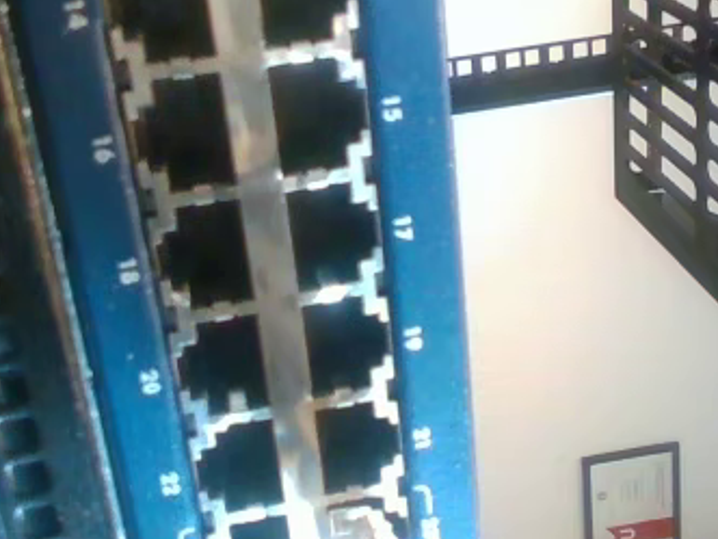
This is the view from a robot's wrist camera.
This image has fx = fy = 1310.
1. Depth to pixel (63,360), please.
13.9 centimetres, roughly.
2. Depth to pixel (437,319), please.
15.5 centimetres, roughly.
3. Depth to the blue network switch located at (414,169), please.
14.7 centimetres, roughly.
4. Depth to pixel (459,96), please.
91.4 centimetres, roughly.
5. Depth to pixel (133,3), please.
13.6 centimetres, roughly.
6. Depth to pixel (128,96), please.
13.9 centimetres, roughly.
